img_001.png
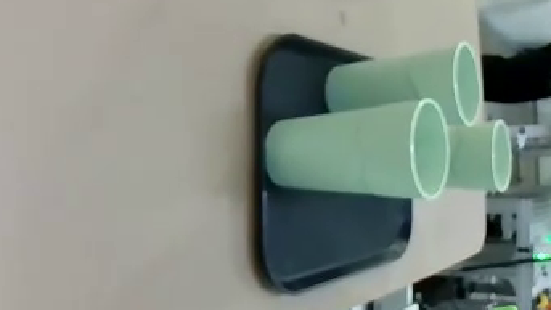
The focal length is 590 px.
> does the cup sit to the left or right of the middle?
right
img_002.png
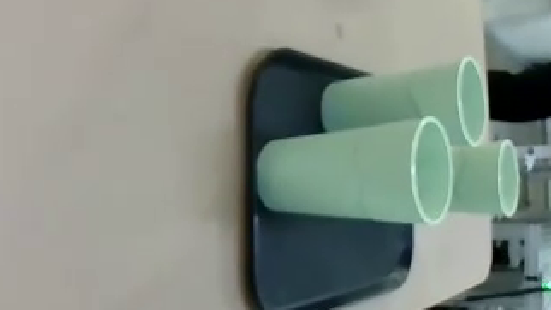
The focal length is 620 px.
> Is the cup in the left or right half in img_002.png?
right
